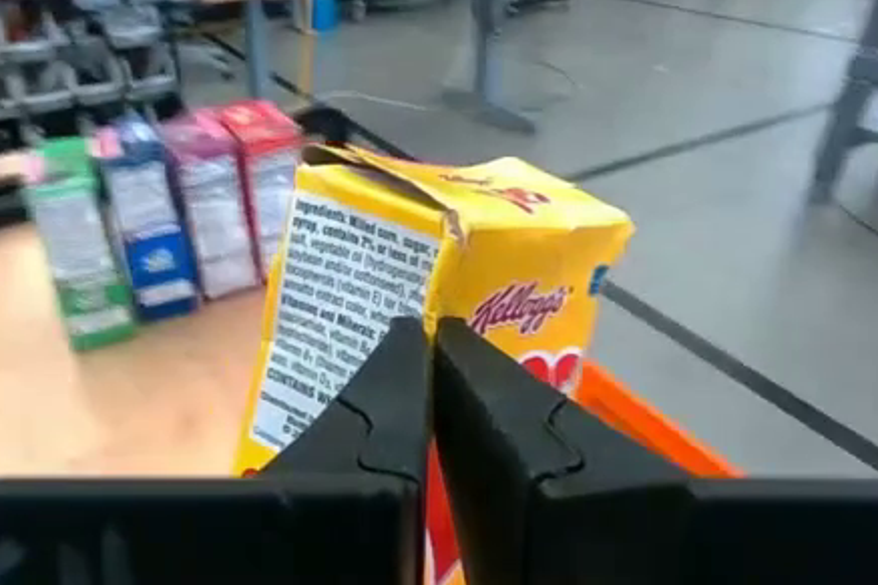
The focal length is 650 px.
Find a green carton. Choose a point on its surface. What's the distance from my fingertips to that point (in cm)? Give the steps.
Where the fingertips would meet: at (423, 344), depth ~ 10.9 cm
Green carton: at (61, 191), depth ~ 37.3 cm
Ahead = object depth - fingertip depth = 37.3 - 10.9 = 26.4 cm
Right of the fingertips ~ -18.3 cm
Down from the fingertips ~ -4.3 cm
Total distance = sqrt(ahead**2 + right**2 + down**2) = sqrt(26.4**2 + (-18.3)**2 + (-4.3)**2) = 32.4 cm
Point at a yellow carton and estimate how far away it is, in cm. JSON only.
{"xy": [481, 242], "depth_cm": 11.1}
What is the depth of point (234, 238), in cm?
45.5
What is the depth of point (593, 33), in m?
4.464
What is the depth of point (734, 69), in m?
3.674
